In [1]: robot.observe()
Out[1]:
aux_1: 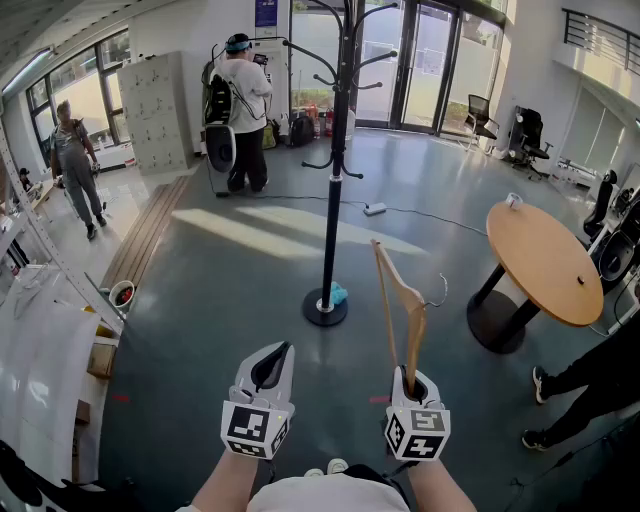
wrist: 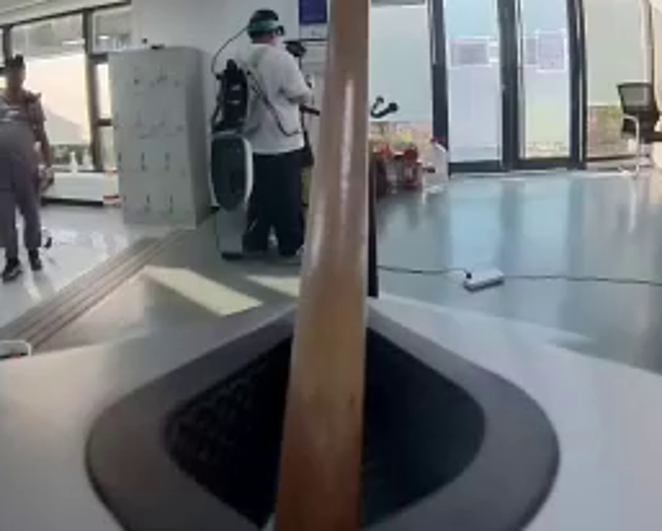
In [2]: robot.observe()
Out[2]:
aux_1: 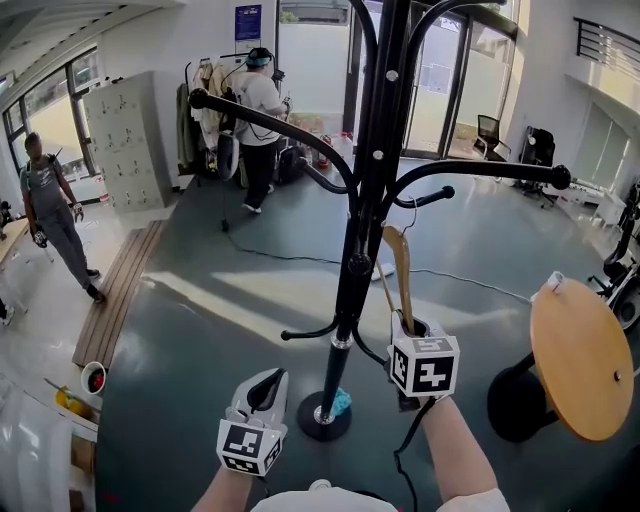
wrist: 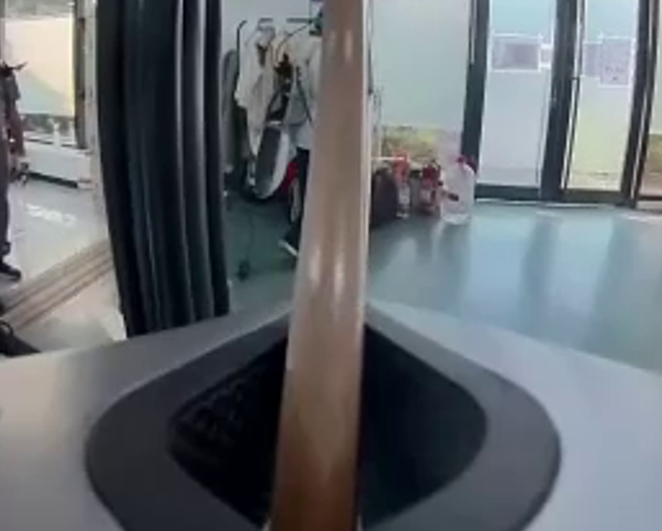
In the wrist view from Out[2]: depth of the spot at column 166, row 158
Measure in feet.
0.5 feet
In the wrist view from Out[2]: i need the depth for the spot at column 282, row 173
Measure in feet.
9.8 feet
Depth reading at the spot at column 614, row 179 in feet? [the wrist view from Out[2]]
10.1 feet
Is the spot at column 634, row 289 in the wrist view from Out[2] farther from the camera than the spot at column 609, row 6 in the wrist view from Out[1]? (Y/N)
N
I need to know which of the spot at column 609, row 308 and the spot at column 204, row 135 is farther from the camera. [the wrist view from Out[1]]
the spot at column 204, row 135
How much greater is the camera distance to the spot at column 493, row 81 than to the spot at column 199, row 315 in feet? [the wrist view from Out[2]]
8.7 feet
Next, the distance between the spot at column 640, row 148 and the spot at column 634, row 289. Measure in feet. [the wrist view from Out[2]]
5.5 feet
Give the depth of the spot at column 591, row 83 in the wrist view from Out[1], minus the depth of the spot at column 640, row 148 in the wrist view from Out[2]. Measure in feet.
1.8 feet
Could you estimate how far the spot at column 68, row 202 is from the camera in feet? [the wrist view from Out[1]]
14.9 feet
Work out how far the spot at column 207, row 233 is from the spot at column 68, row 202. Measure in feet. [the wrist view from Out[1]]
8.5 feet
